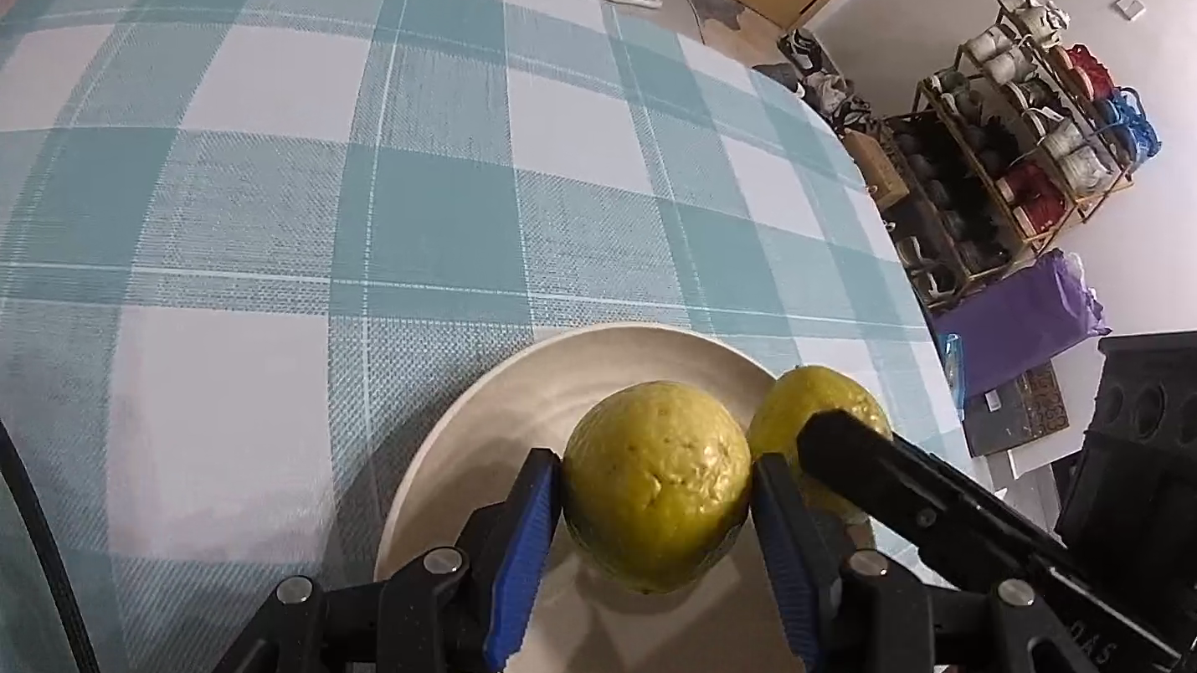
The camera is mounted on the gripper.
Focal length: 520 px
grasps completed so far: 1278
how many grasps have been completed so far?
1278 grasps have been completed so far.
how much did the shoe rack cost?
can't tell from a photo
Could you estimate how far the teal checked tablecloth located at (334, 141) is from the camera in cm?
The teal checked tablecloth located at (334, 141) sits about 16.2 cm away.
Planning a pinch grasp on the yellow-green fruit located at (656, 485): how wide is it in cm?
Probably around 4.7 cm.
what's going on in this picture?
a black gripper is holding a round yellow-green fruit over a plate on a checked tablecloth, with a rack of shoes in the background.
